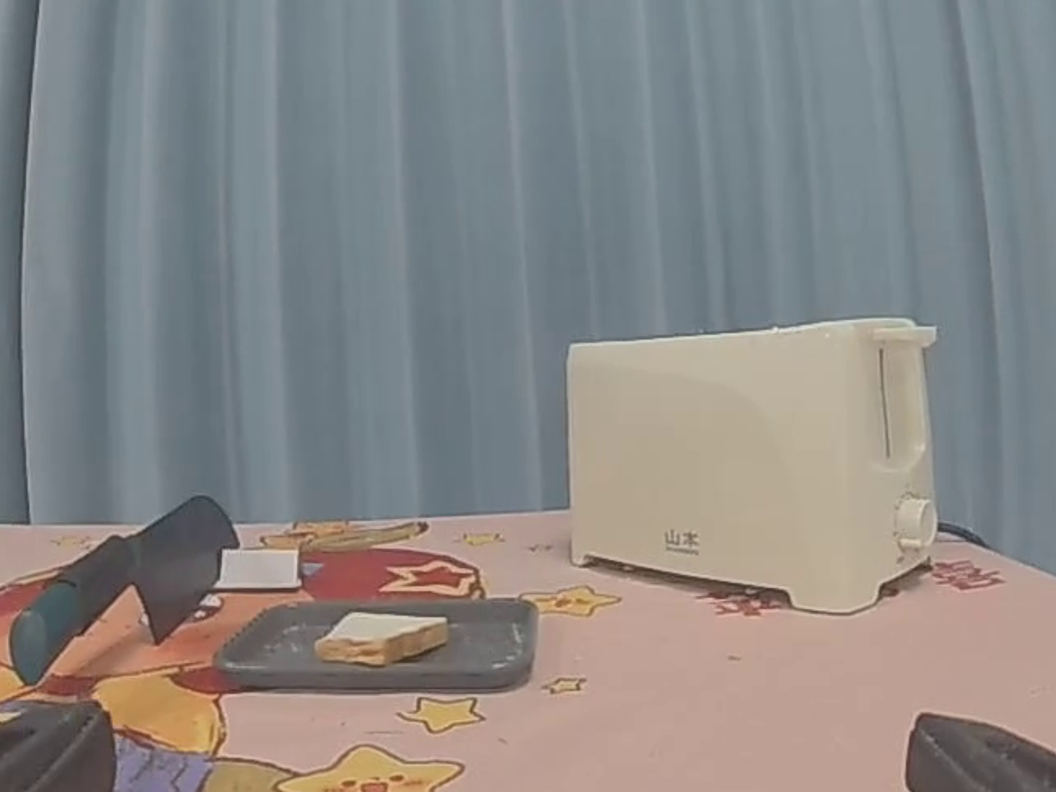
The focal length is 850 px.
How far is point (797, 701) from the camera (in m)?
0.33
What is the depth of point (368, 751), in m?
0.31
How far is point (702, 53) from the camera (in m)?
1.35
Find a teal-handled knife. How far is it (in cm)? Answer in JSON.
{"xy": [126, 573], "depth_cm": 41.1}
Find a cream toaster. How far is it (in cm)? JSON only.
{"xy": [751, 458], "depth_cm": 47.6}
